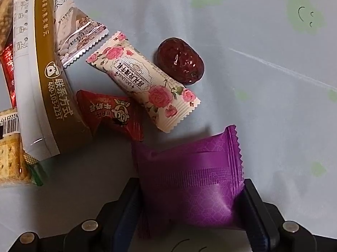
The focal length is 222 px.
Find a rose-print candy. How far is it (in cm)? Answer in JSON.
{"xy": [148, 82], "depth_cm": 12.4}
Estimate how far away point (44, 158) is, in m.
0.103
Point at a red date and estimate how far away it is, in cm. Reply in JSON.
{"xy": [180, 60], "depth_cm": 12.6}
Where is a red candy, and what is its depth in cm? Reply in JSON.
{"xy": [111, 114], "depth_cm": 11.4}
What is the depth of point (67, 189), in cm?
11.0
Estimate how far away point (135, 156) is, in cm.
10.5
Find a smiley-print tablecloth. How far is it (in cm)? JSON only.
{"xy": [303, 89], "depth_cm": 14.5}
